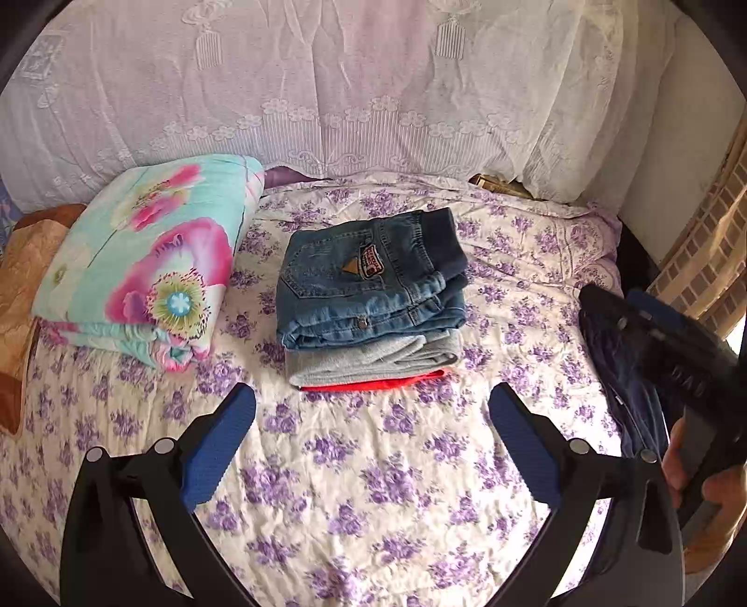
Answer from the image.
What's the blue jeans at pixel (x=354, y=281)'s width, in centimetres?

About 22.6 cm.

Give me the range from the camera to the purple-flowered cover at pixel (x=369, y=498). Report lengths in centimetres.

It's about 30.6 cm away.

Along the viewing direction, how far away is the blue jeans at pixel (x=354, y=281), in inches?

It's about 13.4 in away.

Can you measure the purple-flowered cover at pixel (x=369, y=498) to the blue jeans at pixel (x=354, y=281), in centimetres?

Somewhere around 27.6 cm.

